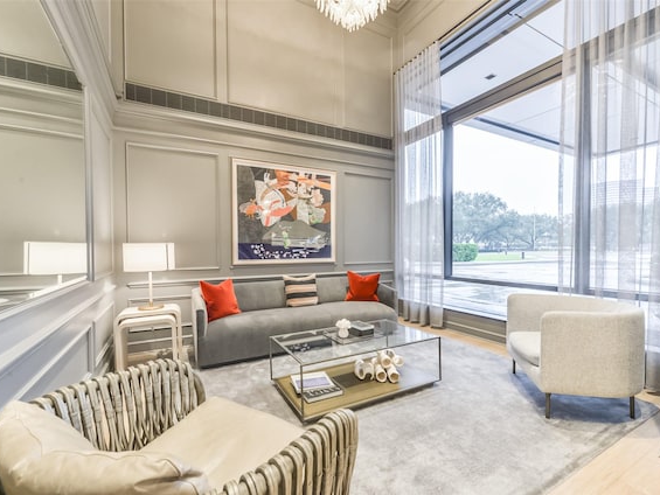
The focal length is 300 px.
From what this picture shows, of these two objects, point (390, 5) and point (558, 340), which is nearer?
point (558, 340)

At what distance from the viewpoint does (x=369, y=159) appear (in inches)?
186

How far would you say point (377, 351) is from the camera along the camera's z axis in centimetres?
251

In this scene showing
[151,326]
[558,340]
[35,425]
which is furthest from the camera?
[151,326]

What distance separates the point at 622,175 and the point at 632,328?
133cm

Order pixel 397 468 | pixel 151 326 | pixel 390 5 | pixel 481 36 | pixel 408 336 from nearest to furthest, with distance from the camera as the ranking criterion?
1. pixel 397 468
2. pixel 408 336
3. pixel 151 326
4. pixel 481 36
5. pixel 390 5

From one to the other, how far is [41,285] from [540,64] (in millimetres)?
4595

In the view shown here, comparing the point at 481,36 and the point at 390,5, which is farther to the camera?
the point at 390,5

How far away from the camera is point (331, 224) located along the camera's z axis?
433cm

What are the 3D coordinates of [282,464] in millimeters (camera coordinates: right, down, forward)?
(-117, 523, 731)

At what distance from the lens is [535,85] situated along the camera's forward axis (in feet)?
11.1

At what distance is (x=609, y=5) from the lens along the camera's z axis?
260 centimetres

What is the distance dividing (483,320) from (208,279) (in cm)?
334

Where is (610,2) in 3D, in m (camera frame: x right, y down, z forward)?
(2.31, -2.03, 2.60)

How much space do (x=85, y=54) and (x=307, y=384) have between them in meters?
2.69

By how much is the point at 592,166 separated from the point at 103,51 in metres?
4.15

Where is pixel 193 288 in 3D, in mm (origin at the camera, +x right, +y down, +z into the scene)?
(-1554, 470, 3396)

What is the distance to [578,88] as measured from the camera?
9.06 feet

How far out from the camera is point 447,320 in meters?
4.18

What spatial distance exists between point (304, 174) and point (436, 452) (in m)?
3.36

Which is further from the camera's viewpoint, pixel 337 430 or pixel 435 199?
pixel 435 199

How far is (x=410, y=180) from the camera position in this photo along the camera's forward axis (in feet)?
14.8

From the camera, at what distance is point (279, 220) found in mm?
3932
